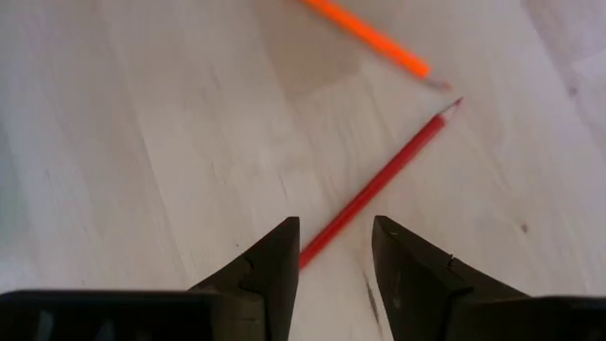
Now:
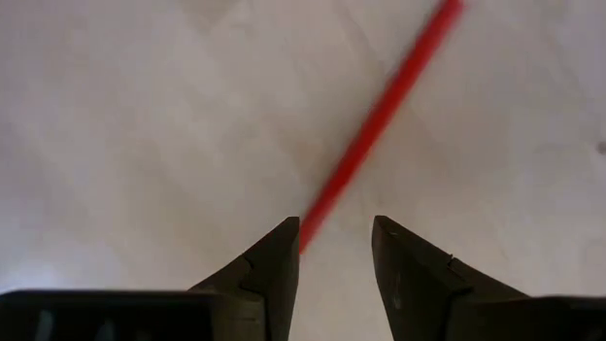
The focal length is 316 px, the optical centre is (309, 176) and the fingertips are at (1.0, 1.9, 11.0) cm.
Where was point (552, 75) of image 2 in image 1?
[494, 175]
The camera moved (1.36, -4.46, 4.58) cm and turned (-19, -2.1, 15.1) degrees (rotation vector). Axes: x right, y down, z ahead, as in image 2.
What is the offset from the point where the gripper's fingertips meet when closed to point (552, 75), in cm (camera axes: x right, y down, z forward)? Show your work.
In image 1: (494, 175)
Lens distortion: small
Without the rotation = (494, 175) rotated by (19, 2.1, -15.1) degrees = (505, 9)
Disparity in y = 9 - 75 = -66 px
Pixels from centre = 9 - 176 = -167 px
Depth = (focal length * move down - pixels from centre * move ahead) / disparity = (316 * (-4.46) - (-167) * 4.58) / (-66) = (-1409.36 - (-764.86)) / (-66) = -644.5 / (-66) = 9.8 cm
Right of the camera = (x - centre x) * depth / focal length = (552 - 309) * 9.8 / 316 = 7.5 cm
Down from the camera = (y - centre y) * depth / focal length = (75 - 176) * 9.8 / 316 = -3.1 cm
Offset = (right, down, depth) - fingertips = (7.5, -3.1, 9.8) - (1.0, 1.9, 11.0) = (6.5, -5.0, -1.2) cm
Between the fingers? no
